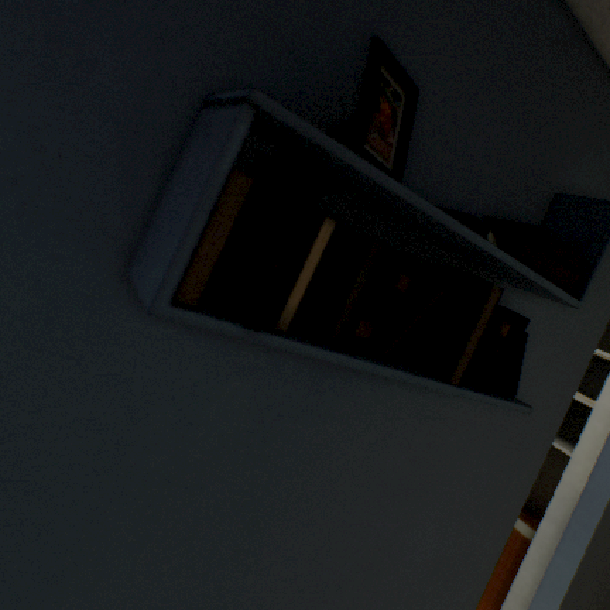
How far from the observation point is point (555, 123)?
1.13 meters

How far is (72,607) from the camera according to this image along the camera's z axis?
93 cm

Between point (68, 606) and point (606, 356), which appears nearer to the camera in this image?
point (68, 606)

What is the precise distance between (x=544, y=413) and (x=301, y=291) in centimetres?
129

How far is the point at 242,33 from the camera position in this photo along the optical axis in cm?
71

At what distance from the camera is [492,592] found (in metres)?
2.78

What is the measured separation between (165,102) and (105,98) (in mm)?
84

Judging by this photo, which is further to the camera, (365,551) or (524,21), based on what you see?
(365,551)

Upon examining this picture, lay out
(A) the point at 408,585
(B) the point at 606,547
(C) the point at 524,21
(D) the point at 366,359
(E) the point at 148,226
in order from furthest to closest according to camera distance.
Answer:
1. (B) the point at 606,547
2. (A) the point at 408,585
3. (C) the point at 524,21
4. (D) the point at 366,359
5. (E) the point at 148,226

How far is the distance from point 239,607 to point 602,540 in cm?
207

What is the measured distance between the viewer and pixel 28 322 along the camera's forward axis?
28.6 inches

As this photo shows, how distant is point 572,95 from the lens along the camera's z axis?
1.13 metres

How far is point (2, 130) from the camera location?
24.6 inches

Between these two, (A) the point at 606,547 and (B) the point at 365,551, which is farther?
(A) the point at 606,547

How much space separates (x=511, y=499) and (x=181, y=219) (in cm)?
162

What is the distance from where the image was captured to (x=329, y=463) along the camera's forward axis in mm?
1137

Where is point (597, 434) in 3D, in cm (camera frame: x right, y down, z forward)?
(157, 68, 234)

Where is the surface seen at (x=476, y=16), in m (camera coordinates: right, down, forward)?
(0.38, -0.63, 0.90)

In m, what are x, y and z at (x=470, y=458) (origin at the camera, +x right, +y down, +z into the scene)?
(0.53, 0.48, 1.44)

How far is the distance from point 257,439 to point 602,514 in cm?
207

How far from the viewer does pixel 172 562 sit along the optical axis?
101 centimetres

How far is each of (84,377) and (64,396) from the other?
0.04 meters

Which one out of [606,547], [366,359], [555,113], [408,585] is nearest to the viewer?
[366,359]
